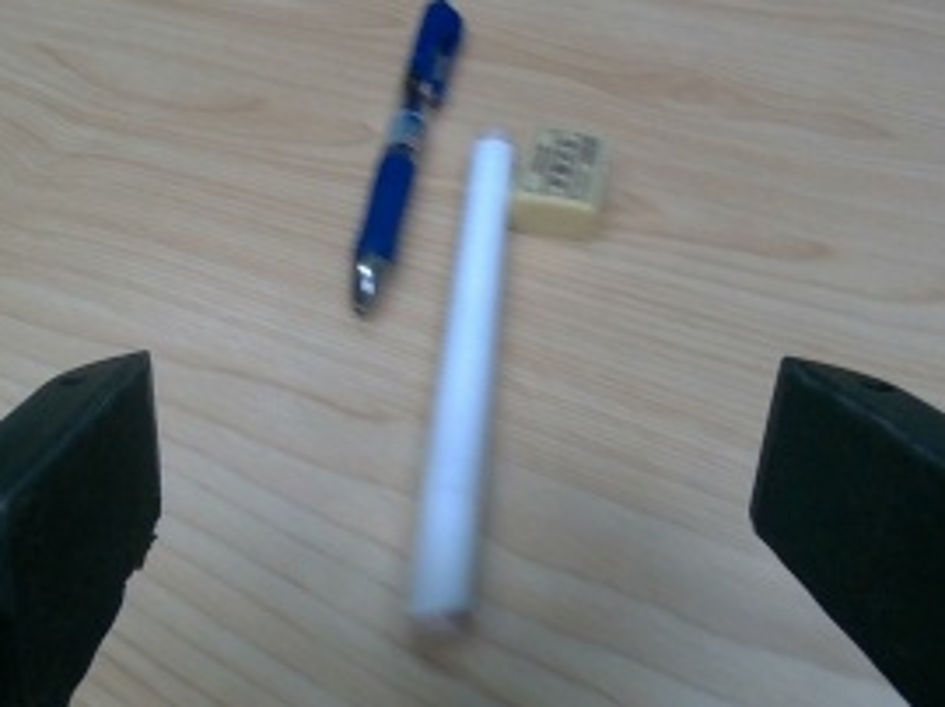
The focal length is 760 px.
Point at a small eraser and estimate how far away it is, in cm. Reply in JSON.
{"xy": [565, 166], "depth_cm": 20.8}
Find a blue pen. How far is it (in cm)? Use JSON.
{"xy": [439, 29], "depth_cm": 25.7}
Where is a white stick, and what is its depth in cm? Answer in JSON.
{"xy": [456, 474], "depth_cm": 15.7}
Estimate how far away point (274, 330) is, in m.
0.196
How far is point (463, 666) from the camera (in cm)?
14.5
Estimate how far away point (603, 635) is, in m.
0.148
